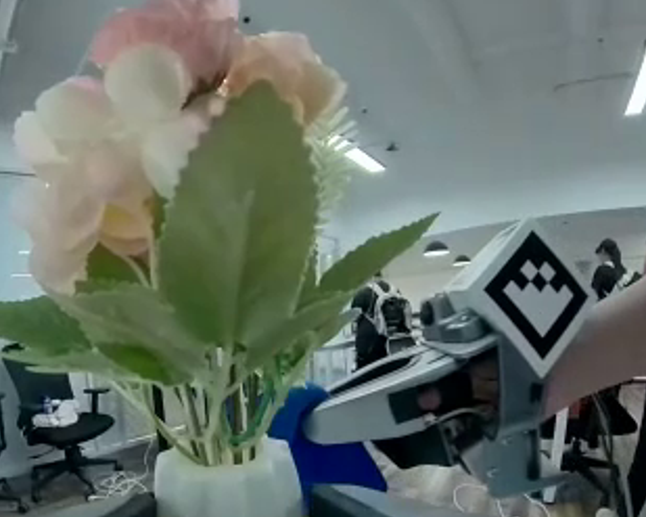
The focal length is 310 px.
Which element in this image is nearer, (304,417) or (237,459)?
(237,459)

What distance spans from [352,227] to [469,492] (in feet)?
14.986

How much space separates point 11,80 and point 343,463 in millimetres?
3392

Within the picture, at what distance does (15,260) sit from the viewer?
1636 millimetres

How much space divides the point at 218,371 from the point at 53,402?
236.9cm

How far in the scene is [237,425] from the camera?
0.261ft

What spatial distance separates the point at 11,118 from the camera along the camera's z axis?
176.4cm

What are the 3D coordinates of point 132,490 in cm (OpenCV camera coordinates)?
(-110.0, 140.1, 133.5)

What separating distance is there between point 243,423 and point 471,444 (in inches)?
6.50

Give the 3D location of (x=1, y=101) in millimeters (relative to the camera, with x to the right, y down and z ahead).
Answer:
(-2390, -1493, 1691)

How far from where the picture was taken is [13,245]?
164.4cm

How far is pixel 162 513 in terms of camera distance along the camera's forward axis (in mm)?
65

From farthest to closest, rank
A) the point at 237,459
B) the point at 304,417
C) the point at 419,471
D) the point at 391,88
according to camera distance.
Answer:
the point at 391,88
the point at 419,471
the point at 304,417
the point at 237,459

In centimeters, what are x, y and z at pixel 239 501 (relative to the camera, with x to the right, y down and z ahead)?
(-2.0, 6.7, 6.9)

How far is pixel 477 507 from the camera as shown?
134.8 cm

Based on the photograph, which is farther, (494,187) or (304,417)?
(494,187)

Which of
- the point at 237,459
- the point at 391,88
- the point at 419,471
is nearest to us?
the point at 237,459

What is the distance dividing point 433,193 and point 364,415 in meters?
5.130

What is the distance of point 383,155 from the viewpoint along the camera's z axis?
5.288 meters

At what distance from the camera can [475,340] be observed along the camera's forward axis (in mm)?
182

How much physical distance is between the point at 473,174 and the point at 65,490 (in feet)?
18.484

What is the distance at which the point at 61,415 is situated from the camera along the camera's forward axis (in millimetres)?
1399
